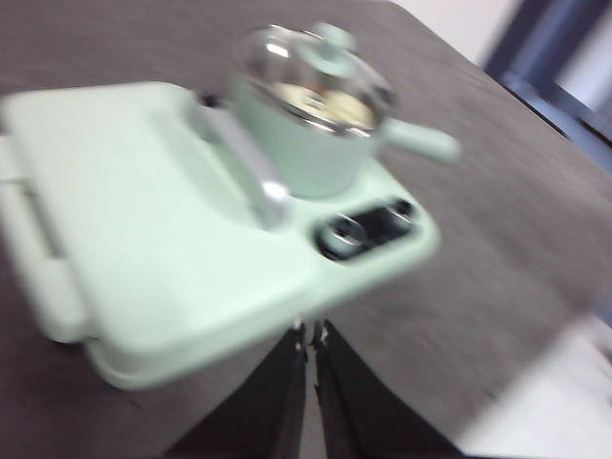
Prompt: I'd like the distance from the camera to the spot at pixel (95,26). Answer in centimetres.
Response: Roughly 60.7 centimetres.

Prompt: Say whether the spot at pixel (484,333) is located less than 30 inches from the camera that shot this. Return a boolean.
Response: True

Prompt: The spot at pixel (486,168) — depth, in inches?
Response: Roughly 27.5 inches.

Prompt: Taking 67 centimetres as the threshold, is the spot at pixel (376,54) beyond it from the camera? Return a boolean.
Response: True

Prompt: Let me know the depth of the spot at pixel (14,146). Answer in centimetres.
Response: Roughly 33.3 centimetres.

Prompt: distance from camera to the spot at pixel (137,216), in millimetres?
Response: Roughly 319 millimetres.

